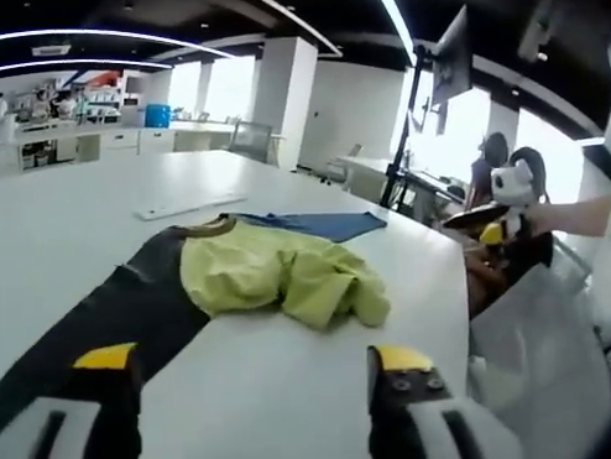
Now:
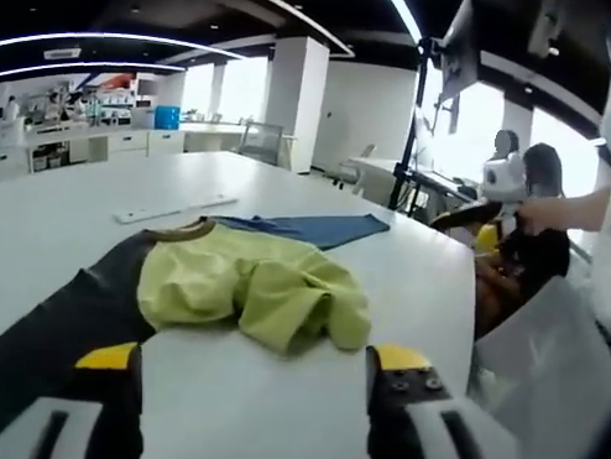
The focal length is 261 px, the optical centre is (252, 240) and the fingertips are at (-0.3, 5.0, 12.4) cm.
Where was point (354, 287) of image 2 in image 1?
[371, 274]
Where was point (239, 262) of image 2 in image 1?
[280, 253]
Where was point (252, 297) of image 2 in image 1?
[295, 282]
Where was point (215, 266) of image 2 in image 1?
[249, 259]
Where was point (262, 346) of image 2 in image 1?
[304, 326]
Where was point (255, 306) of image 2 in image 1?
[297, 290]
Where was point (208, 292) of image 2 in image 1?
[256, 280]
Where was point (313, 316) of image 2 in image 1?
[345, 297]
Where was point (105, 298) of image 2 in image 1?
[150, 292]
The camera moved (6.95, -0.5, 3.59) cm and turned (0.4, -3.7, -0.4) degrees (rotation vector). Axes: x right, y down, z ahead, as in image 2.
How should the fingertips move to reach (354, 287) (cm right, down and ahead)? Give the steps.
Match in image 1: (371, 274)
Lens distortion: too large to triangulate
Estimated depth ≈ 29.3 cm
Right of the camera ≈ 12.3 cm
Down from the camera ≈ 5.6 cm
Offset = (right, down, depth) - fingertips = (12.3, 5.6, 29.3) - (-0.3, 5.0, 12.4) = (12.6, 0.6, 16.9) cm
Would the fingertips close on that exact spot? no
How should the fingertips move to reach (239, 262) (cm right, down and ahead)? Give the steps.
Match in image 1: (280, 253)
Lens distortion: small
Without the rotation = (280, 253) rotated by (-0.4, 3.7, 0.4) degrees = (297, 255)
Parallax in x = 297 - 239 = 58 px
Pixels from centre = 297 - 252 = 45 px
Depth = (focal length × move right - pixels from centre × move ahead) / parallax = (261 × 6.95 - 45 × 3.59) / 58 = (1813.95 - 161.55) / 58 = 1652.4 / 58 = 28.5 cm
Right of the camera = (x - centre x) × depth / focal length = (239 - 252) × 28.5 / 261 = -1.4 cm
Down from the camera = (y - centre y) × depth / focal length = (262 - 240) × 28.5 / 261 = 2.4 cm
Offset = (right, down, depth) - fingertips = (-1.4, 2.4, 28.5) - (-0.3, 5.0, 12.4) = (-1.1, -2.6, 16.1) cm
Would the fingertips close on that exact spot? no
